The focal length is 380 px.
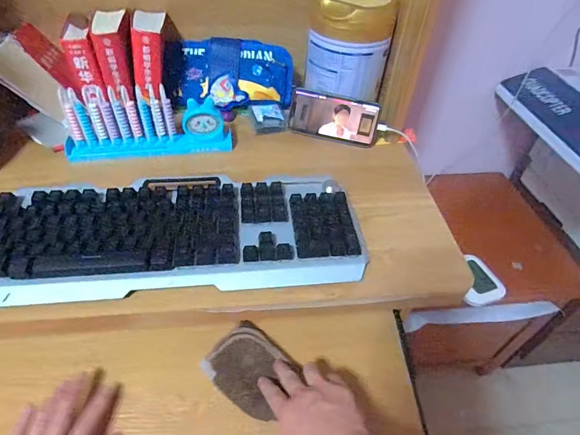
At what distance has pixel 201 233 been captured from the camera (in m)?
0.443

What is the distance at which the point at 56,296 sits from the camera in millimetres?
399

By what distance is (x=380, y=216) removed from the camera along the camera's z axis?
0.521m

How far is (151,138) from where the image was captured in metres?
0.586

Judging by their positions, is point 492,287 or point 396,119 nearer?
point 396,119

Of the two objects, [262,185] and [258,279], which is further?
[262,185]

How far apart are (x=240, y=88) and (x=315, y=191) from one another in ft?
0.886

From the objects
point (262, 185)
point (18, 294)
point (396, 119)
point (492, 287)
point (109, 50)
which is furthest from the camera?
point (492, 287)

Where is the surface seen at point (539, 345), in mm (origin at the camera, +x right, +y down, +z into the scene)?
(646, 333, 983)

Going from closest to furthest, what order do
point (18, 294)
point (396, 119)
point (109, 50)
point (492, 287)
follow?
point (18, 294) → point (109, 50) → point (396, 119) → point (492, 287)

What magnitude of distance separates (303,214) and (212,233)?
0.113m

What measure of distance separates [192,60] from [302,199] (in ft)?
1.129

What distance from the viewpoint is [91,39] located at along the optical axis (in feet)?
1.771

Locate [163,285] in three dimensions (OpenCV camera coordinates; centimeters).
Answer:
(-13.9, 7.4, 41.5)

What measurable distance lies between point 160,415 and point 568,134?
81.5 cm

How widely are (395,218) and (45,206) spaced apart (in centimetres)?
44.1

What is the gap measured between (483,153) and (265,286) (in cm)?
79.9

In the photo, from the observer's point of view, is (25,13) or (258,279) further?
(25,13)

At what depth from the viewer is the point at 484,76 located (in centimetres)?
89.3

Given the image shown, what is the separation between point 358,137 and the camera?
622mm

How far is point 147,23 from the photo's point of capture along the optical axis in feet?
1.886

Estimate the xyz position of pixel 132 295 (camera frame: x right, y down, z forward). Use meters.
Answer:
(-0.175, 0.087, 0.422)

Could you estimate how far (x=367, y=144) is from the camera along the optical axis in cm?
62.6
